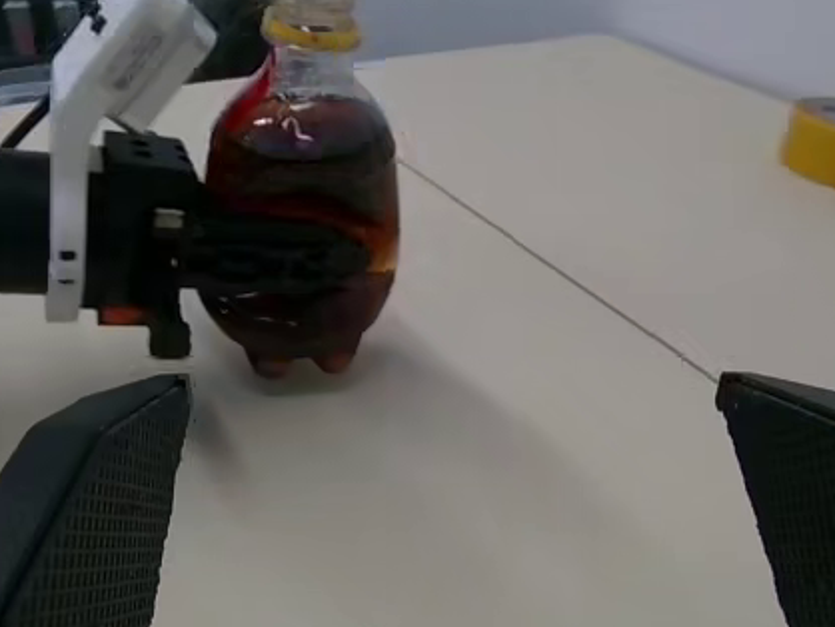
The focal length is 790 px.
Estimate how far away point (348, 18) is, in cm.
28.1
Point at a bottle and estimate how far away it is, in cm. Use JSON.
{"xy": [302, 142], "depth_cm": 26.7}
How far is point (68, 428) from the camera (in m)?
0.077
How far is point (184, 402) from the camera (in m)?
0.099
